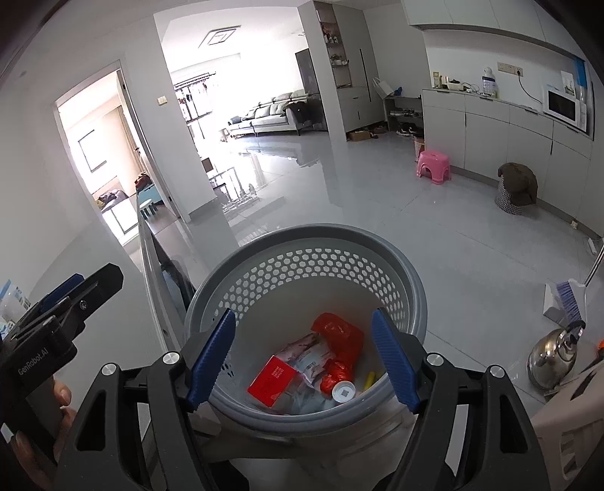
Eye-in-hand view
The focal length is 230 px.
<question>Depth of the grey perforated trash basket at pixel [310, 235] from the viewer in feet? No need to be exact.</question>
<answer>1 foot</answer>
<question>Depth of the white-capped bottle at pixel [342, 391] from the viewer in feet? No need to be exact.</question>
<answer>1 foot</answer>
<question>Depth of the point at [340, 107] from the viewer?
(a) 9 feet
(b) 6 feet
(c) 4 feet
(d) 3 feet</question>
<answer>(a)</answer>
